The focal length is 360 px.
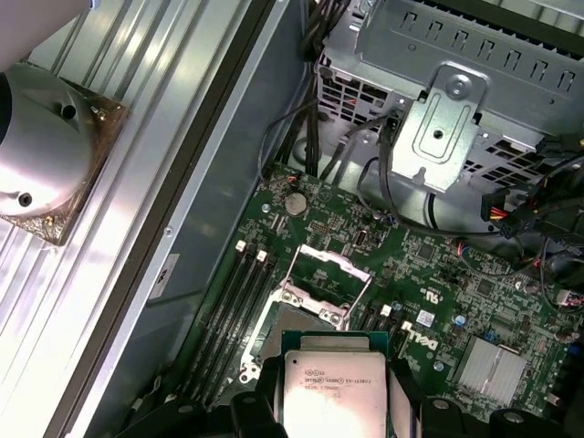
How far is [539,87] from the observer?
24.3cm

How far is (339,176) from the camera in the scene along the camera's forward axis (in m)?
0.346

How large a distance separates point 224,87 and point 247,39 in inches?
1.13

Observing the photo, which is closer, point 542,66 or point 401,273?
point 542,66

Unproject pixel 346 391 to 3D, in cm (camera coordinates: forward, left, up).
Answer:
(14.3, -2.2, -6.6)

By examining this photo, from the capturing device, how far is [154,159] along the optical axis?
0.372m

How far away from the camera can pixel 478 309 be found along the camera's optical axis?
12.26 inches

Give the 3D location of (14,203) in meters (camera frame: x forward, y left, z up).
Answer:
(0.338, 0.261, 0.021)

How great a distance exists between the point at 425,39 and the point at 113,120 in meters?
0.300

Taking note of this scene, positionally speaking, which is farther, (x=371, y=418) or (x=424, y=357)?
(x=424, y=357)

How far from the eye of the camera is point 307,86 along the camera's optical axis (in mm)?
344

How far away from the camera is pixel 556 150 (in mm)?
231

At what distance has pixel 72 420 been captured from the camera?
0.180m

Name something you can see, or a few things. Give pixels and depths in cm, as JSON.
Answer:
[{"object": "green circuit board", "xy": [456, 275], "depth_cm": 31.6}]

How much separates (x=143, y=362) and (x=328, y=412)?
176mm

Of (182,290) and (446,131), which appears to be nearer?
(446,131)

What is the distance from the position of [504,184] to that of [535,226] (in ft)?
0.236

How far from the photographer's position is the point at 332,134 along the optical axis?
1.156 ft
